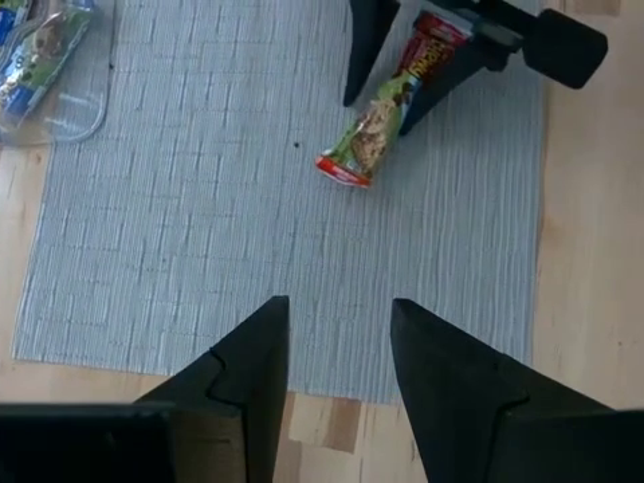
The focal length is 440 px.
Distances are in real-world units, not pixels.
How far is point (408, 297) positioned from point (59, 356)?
9.90 inches

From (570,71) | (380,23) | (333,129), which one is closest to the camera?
(570,71)

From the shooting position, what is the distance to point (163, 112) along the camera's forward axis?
1.078 feet

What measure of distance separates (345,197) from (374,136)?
4.7 cm

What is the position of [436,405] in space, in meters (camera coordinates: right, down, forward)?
(0.021, 0.030, 0.080)

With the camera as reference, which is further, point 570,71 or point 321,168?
point 321,168

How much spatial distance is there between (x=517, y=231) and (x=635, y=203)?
8.3cm

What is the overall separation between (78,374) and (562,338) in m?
0.332

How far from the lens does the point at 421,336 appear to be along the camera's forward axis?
8.5 centimetres

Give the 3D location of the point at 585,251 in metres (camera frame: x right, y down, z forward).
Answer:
(0.176, 0.007, 0.294)

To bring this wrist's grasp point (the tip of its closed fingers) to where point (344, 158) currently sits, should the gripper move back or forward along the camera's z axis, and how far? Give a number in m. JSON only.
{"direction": "forward", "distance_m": 0.181}

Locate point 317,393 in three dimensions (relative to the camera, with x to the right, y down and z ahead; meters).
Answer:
(-0.003, 0.101, 0.286)

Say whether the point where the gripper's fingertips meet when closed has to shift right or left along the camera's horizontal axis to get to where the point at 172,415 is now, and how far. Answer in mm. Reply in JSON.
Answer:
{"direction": "left", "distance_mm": 19}

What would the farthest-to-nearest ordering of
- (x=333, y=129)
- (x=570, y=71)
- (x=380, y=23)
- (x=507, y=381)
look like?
(x=333, y=129) > (x=380, y=23) > (x=570, y=71) > (x=507, y=381)

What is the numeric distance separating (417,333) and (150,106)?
311 millimetres

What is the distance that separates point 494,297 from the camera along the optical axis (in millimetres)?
290

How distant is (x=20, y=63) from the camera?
1.052 feet

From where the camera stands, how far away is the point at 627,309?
287 mm

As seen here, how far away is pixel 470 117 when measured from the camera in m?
0.311

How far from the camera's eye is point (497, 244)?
11.62 inches

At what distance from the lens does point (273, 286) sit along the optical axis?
0.300 m

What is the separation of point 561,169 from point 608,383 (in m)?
0.143

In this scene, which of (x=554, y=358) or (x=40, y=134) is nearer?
(x=554, y=358)

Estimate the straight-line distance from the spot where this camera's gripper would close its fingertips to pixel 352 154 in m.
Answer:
0.197

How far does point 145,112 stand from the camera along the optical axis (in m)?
0.330

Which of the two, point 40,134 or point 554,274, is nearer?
point 554,274

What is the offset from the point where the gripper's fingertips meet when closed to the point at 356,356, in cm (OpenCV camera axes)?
(1.6, 5.6, 17.8)
